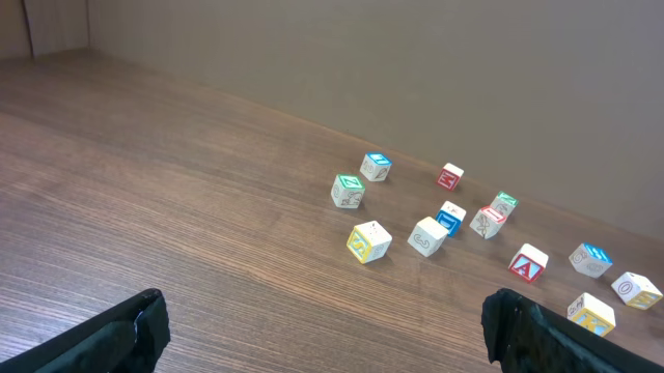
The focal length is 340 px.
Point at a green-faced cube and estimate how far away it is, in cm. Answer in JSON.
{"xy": [349, 187], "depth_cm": 40.3}
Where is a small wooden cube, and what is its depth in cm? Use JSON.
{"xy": [591, 315], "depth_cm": 34.1}
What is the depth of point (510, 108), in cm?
54.3
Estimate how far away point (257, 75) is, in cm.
58.4
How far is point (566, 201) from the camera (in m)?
0.607
